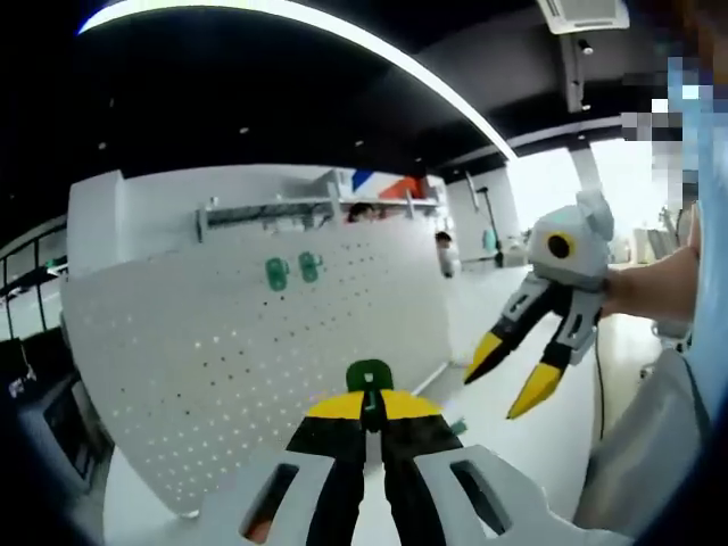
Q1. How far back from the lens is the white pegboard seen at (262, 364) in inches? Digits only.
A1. 11.1

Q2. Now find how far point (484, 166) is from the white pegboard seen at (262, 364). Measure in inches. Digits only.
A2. 226.5

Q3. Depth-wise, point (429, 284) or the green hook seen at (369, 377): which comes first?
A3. green hook seen at (369, 377)

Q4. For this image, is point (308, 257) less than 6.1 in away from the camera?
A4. Nope.

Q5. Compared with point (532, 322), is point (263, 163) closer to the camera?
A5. Nope.

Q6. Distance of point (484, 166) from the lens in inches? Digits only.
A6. 180.9

